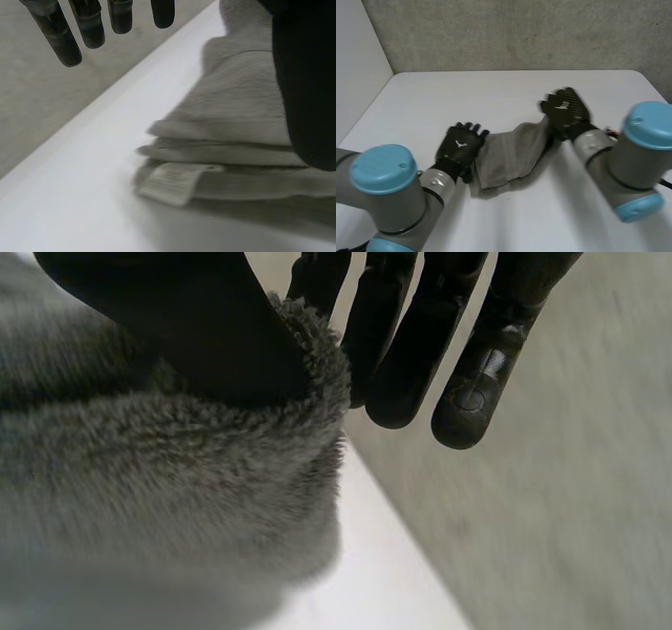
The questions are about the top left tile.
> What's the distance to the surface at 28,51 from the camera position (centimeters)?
60.7
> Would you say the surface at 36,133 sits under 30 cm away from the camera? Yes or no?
no
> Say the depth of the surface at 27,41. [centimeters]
60.3
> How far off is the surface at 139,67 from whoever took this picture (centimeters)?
71.0
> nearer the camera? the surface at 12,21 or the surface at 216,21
surface at 12,21
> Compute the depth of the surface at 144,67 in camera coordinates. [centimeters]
68.5
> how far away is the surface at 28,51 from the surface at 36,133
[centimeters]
19.9
